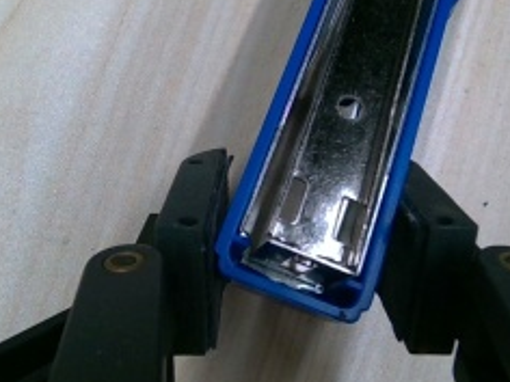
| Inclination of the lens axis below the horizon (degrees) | 79 degrees |
